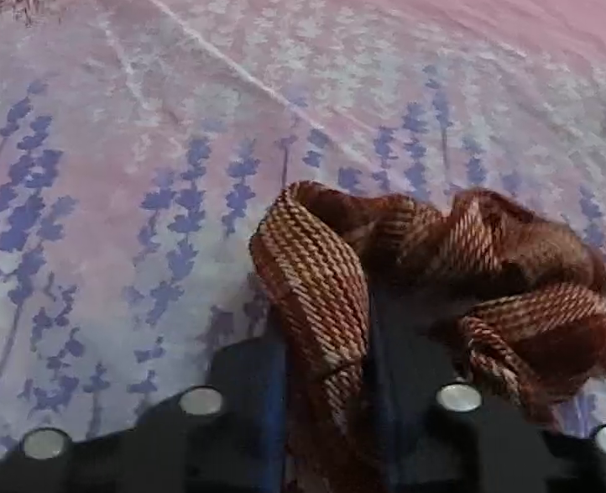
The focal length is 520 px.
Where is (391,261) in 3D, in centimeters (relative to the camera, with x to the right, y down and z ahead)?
(2.1, 0.4, 12.2)

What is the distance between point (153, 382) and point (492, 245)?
3.53 inches

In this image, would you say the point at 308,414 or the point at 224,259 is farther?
the point at 224,259

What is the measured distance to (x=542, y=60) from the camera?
0.23 m

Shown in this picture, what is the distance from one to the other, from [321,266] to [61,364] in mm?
73

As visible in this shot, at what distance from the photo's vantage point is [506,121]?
196 mm

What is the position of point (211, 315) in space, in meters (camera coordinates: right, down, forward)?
(-0.025, 0.019, 0.138)

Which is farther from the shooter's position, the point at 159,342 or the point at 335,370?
the point at 159,342

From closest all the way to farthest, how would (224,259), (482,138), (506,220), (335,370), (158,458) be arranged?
(158,458) → (335,370) → (506,220) → (224,259) → (482,138)

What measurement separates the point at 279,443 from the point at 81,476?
0.104 ft

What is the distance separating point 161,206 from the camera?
154 millimetres

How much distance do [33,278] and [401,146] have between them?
0.427 ft

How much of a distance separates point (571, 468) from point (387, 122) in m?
0.14

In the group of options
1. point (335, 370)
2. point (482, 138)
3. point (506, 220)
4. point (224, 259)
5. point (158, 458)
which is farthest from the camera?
point (482, 138)

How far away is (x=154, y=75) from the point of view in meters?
0.18

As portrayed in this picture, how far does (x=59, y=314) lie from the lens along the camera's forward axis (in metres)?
0.13

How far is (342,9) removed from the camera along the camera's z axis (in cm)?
22.5

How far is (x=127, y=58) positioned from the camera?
18.8 centimetres

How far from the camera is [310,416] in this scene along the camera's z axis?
10.6 cm

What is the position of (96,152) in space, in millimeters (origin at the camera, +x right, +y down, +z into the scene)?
(-70, -30, 162)

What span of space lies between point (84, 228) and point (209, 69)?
83 mm

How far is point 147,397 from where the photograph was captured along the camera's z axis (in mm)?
123
